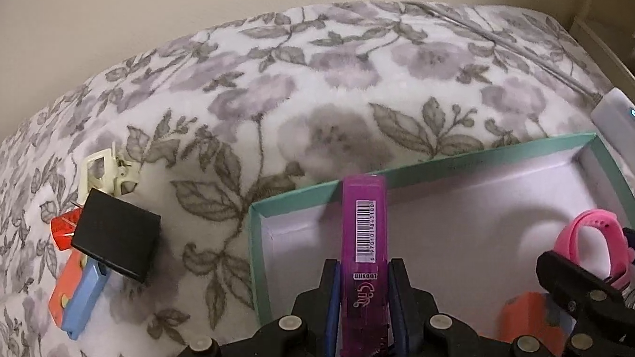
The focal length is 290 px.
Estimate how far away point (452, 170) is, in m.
0.15
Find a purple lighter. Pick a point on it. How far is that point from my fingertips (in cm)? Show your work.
Where the fingertips would meet: at (359, 269), depth: about 13.1 cm
Purple lighter: at (365, 215), depth: about 12.1 cm
Forward = object depth - fingertip depth = 12.1 - 13.1 = -1.0 cm
Right of the fingertips: about 0.2 cm
Down from the fingertips: about -2.6 cm
Straight-line distance = sqrt(forward^2 + right^2 + down^2) = sqrt((-1.0)^2 + 0.2^2 + (-2.6)^2) = 2.8 cm
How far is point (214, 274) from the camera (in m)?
0.14
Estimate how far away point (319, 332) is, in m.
0.08
